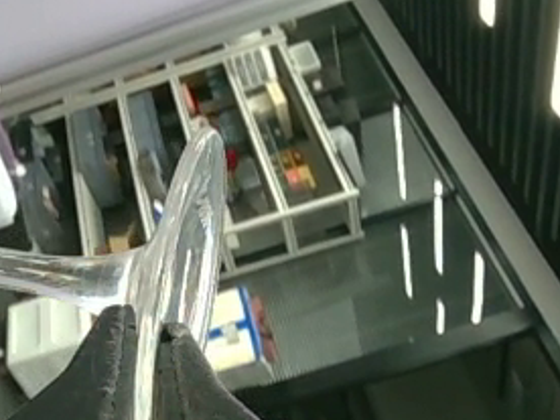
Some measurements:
[request] Find out if the spot at pixel [151, 86] is farther than 2m from the camera
(1) Yes
(2) No
[reply] 1
[request] Tell me the distance between the camera and the spot at pixel [362, 414].
(1) 4.54m
(2) 2.29m
[reply] 1
[request] What's the range from the camera to the spot at pixel [364, 331]?
(1) 7.32m
(2) 4.70m
[reply] 2
[request] Distance of the spot at pixel [212, 65] from the lens?
(1) 1.60m
(2) 3.11m
(3) 0.82m
(4) 6.03m
[reply] 4
[request] At what distance from the camera does the spot at pixel [151, 341] appear?
(1) 0.12m
(2) 0.22m
(3) 0.38m
[reply] 1
[request] The spot at pixel [151, 341] to the spot at pixel [151, 86], how far?
(1) 5.90m
(2) 3.09m
[reply] 1
[request] Is it the case that the spot at pixel [437, 317] lies farther from the camera than the spot at pixel [189, 94]?
(1) No
(2) Yes
[reply] 1
